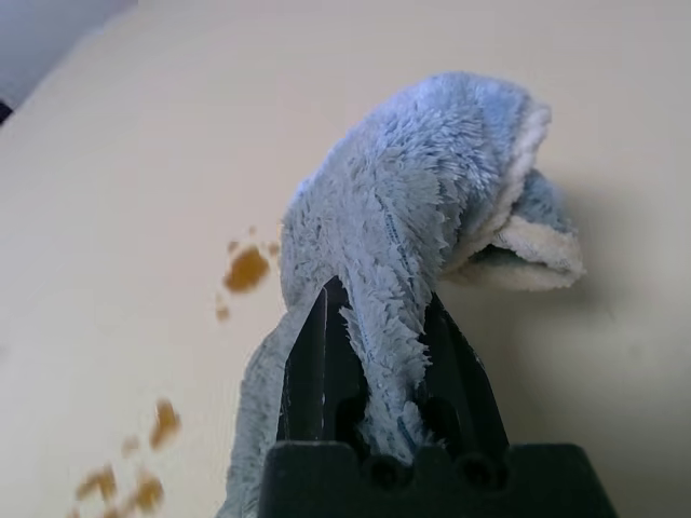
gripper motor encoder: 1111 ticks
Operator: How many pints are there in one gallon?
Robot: 8 pints
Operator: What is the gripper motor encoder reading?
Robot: 1111 ticks
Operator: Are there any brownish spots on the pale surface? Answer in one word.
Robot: Yes
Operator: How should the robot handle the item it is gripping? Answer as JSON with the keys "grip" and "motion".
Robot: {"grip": "firm enough that the soft fabric does not slip out", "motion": "move smoothly and keep the loose ends from snagging"}
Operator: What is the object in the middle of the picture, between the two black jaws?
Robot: A fluffy blue-grey cloth
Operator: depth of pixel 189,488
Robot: 7.2 inches
